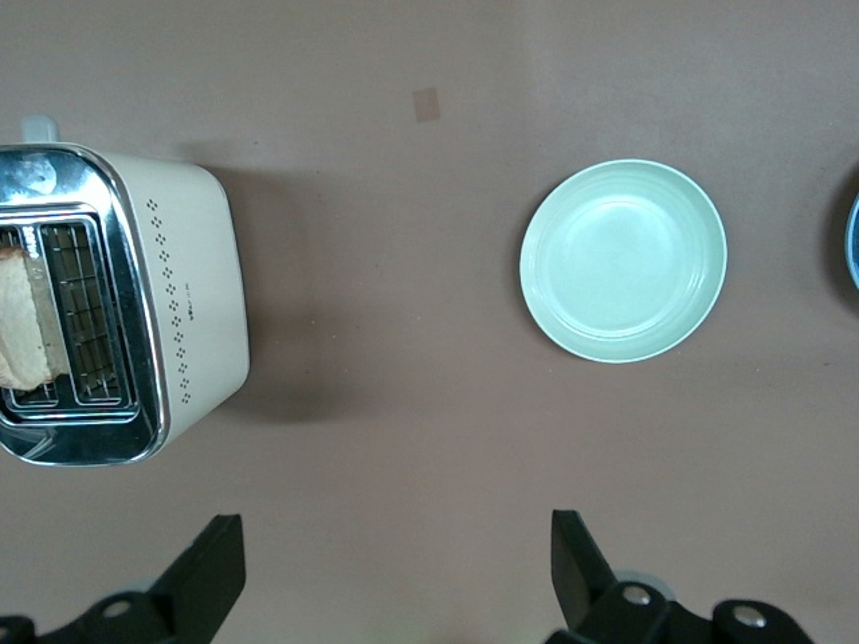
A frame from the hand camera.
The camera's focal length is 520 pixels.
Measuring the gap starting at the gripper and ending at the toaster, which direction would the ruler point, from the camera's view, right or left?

left

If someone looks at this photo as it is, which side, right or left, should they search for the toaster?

left

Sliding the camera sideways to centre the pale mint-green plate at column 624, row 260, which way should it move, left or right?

right

